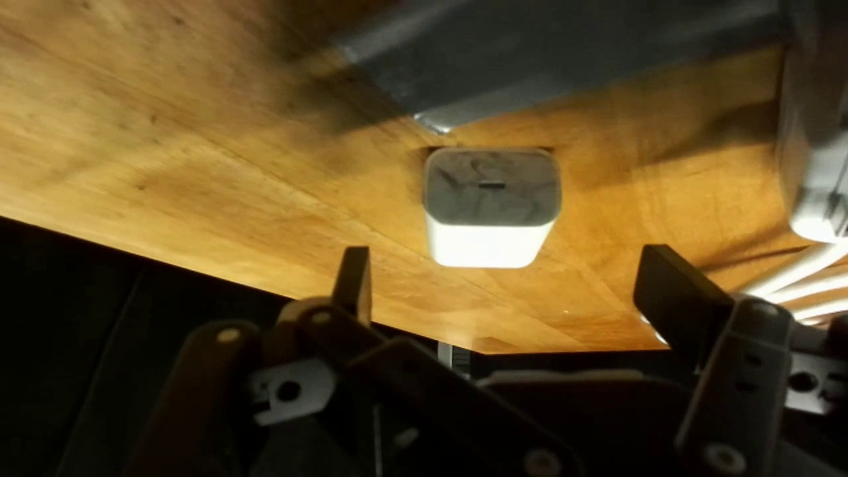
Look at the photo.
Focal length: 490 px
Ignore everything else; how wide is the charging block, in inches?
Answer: 1.6 inches
